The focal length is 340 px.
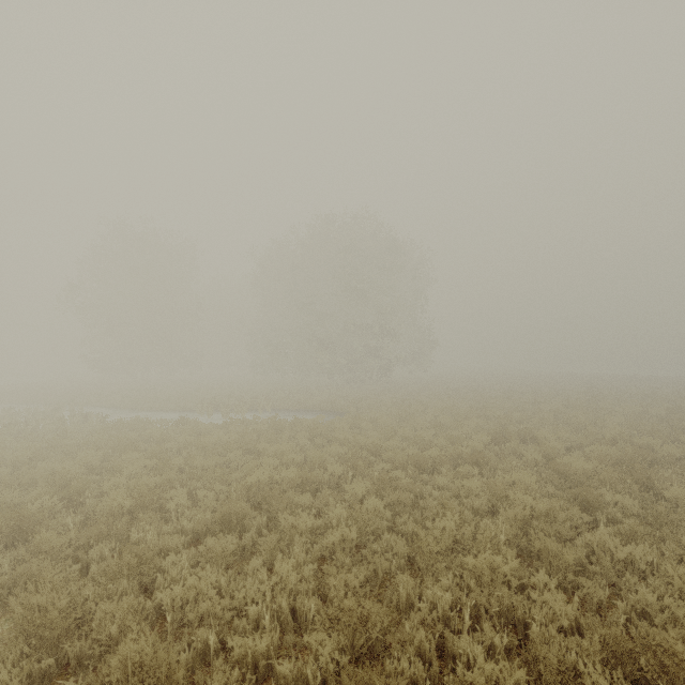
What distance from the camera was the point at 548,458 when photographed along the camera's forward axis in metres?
9.71

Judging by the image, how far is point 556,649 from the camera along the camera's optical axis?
346 cm

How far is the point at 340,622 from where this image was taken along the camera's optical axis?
372 cm

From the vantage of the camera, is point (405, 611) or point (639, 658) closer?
point (639, 658)

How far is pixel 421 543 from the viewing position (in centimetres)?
508

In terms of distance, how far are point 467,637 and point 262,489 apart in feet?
18.0

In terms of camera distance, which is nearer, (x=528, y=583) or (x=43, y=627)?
(x=43, y=627)

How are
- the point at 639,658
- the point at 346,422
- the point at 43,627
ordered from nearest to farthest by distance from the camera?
the point at 639,658
the point at 43,627
the point at 346,422

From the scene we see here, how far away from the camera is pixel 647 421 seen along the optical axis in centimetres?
1509

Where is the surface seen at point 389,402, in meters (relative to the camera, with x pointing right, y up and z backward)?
(2.72, -3.53, -20.02)

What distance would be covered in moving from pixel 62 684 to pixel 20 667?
672mm

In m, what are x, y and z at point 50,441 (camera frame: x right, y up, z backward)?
(-10.60, -3.60, -12.45)

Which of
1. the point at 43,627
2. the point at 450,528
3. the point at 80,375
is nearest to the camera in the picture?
the point at 43,627

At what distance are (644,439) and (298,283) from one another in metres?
28.8

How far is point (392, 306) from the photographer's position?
34.1 m

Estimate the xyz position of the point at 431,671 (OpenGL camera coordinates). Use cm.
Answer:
(88, -323, -337)

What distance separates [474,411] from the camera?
16219mm

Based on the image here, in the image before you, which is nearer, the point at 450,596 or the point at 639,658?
the point at 639,658

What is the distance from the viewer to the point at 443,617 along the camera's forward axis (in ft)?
13.6
